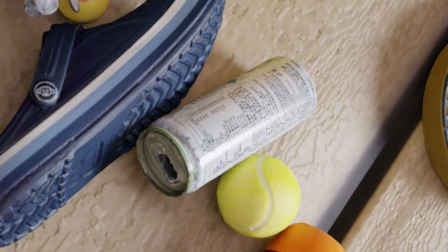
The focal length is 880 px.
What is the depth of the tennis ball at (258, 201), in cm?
68.8
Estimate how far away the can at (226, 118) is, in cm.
67.0
